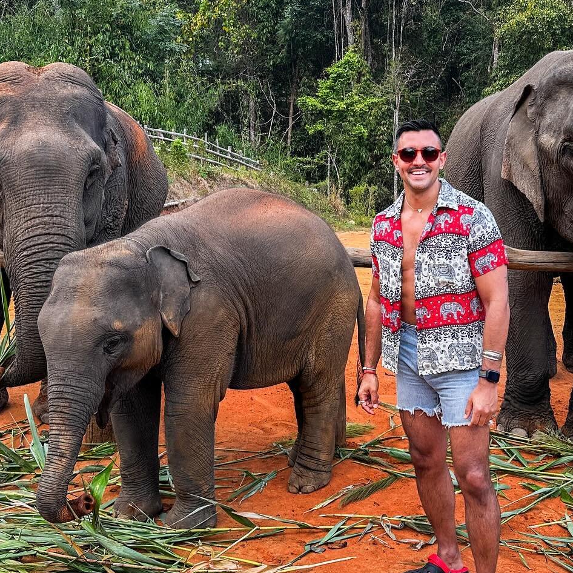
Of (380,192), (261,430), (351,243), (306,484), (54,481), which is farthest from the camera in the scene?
(380,192)

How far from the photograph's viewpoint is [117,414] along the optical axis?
453 centimetres

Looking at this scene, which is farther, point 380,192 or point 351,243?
point 380,192

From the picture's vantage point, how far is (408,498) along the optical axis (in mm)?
4914

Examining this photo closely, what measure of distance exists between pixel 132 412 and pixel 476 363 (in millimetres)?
2101

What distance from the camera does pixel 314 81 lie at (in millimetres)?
34560

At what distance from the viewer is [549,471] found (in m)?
5.17

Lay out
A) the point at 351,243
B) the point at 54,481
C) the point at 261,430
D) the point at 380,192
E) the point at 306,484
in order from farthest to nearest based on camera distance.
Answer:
the point at 380,192, the point at 351,243, the point at 261,430, the point at 306,484, the point at 54,481

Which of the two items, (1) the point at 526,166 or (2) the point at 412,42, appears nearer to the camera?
(1) the point at 526,166

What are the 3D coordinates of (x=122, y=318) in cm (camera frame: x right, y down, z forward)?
(-81, 16, 393)

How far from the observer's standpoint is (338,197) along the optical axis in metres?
29.2

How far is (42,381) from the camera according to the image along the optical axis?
7059 mm

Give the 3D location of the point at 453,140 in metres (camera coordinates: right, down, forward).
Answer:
(1.89, -1.65, 8.67)

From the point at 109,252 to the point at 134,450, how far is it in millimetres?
1257

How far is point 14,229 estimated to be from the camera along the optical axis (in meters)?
5.06

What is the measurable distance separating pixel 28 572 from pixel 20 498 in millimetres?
877

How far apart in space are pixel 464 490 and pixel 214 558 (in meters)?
1.39

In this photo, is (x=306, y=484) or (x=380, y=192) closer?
(x=306, y=484)

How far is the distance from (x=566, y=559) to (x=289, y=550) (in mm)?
1460

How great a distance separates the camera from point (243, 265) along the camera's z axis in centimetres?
477

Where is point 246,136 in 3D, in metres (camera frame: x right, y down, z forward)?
(-1.79, -6.68, 34.37)

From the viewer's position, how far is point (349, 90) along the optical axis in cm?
3081

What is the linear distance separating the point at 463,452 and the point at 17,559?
2353 mm
